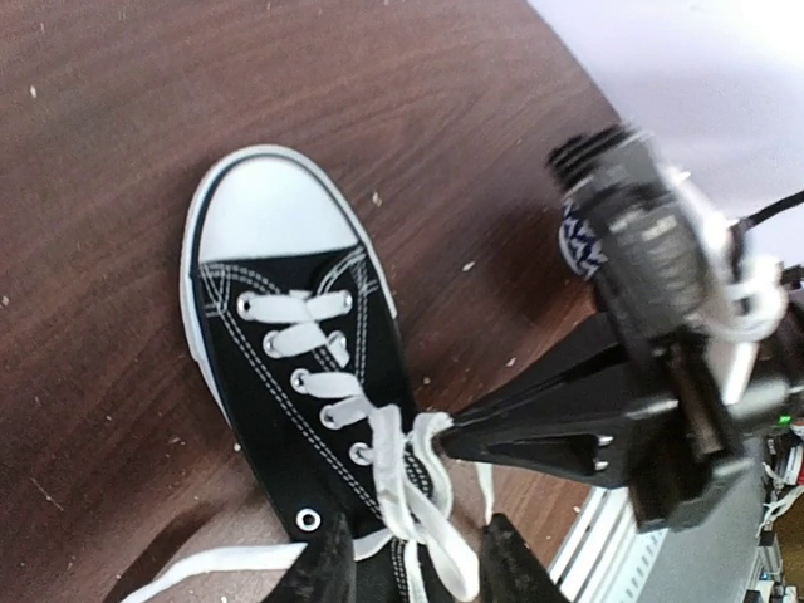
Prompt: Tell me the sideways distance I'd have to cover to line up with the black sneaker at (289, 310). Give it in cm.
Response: From here, 4.6 cm left.

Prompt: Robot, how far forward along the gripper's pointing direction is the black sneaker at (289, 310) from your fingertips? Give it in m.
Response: About 0.071 m.

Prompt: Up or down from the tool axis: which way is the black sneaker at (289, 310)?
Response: It's up.

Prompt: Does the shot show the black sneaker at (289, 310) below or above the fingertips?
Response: The black sneaker at (289, 310) appears above the fingertips in the shot.

